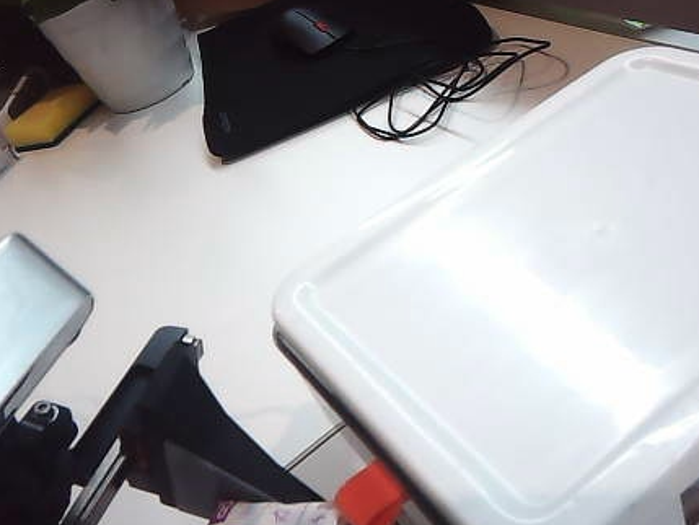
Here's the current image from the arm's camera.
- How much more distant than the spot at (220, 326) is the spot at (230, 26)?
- The spot at (230, 26) sits 17.1 inches further back.
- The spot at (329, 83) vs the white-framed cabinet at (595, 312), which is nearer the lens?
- The white-framed cabinet at (595, 312) is closest.
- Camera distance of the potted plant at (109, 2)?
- 31.8 inches from the camera.
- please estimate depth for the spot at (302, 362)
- 8.3 inches, roughly.
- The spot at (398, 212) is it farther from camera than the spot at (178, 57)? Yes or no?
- no
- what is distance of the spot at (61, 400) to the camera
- Close to 20.1 inches.
